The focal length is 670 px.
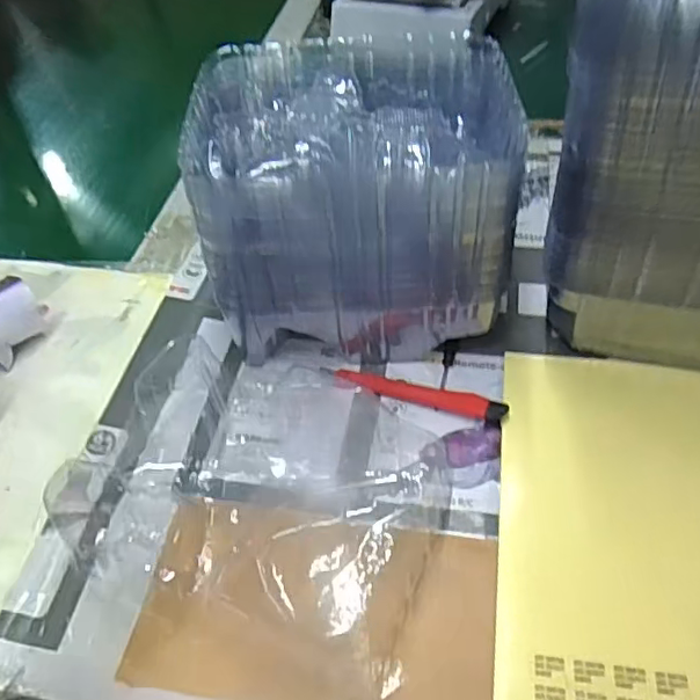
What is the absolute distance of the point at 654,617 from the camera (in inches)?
14.36

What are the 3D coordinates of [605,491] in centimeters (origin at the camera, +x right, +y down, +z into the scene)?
(15.9, 8.8, 41.7)

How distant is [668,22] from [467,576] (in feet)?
0.99

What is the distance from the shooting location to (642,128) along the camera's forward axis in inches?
13.91

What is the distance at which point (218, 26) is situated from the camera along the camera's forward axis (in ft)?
3.37

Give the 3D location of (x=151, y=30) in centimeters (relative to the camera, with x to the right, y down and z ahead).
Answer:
(-30.2, -48.4, 101.7)

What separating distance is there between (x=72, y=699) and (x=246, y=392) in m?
0.21

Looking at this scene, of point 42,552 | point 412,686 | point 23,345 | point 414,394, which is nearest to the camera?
point 412,686

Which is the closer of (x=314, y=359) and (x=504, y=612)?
(x=504, y=612)

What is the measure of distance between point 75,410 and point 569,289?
1.165 ft

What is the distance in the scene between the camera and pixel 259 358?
1.635 ft

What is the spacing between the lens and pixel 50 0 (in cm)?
108.4

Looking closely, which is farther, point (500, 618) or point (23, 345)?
point (23, 345)

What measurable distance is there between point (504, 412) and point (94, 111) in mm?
652

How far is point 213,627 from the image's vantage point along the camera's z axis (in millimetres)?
372

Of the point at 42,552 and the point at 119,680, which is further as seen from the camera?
the point at 42,552

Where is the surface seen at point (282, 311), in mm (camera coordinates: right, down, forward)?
(-46, -26, 451)

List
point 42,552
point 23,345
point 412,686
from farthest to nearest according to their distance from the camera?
point 23,345 → point 42,552 → point 412,686

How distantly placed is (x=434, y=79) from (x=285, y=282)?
19.4 centimetres

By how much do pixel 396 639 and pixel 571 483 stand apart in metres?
0.15

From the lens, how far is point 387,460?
0.44m

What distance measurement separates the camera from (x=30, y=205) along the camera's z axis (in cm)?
137.1

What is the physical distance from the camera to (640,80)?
0.34 m
